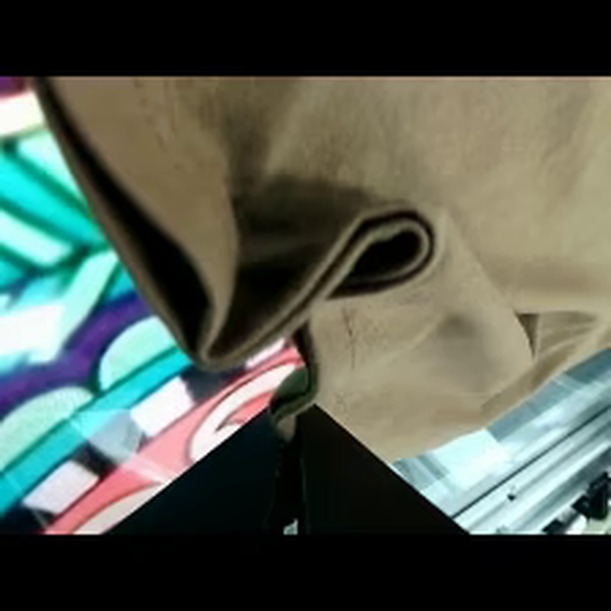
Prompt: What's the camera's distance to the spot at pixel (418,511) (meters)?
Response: 0.105 meters

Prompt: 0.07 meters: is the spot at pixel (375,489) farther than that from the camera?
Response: yes

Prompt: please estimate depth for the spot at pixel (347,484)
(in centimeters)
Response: 11.3 centimeters

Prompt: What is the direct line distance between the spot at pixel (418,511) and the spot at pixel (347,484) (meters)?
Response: 0.014 meters

